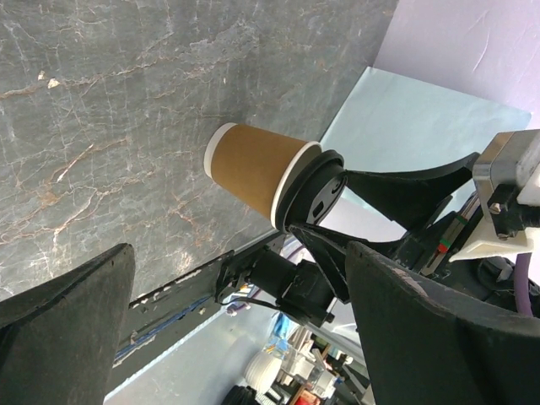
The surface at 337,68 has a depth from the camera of 55.5 centimetres.
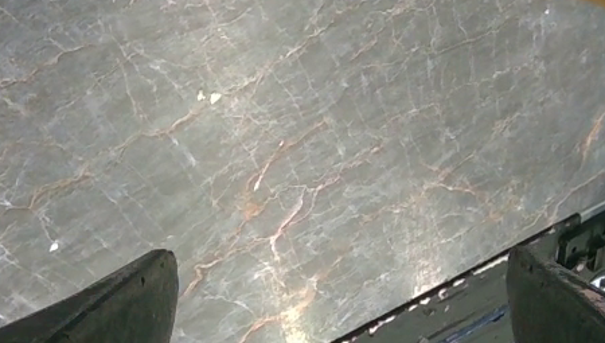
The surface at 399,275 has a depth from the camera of 42.7 centimetres.
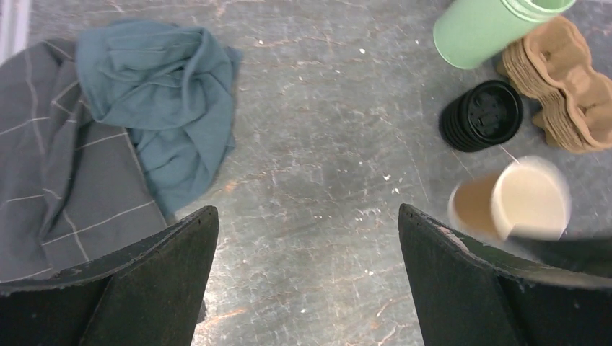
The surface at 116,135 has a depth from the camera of 35.9 centimetres.
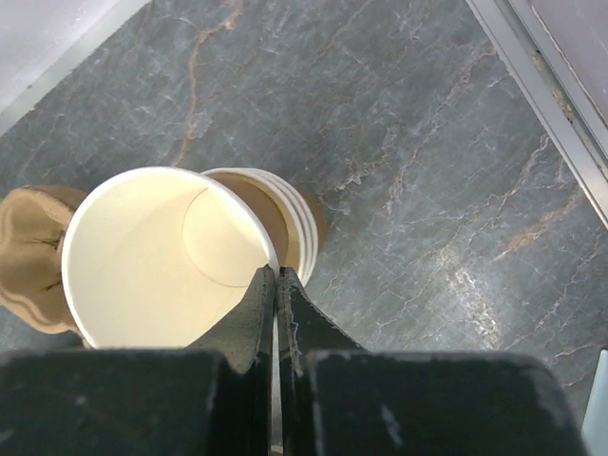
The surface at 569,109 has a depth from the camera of 28.1 centimetres.
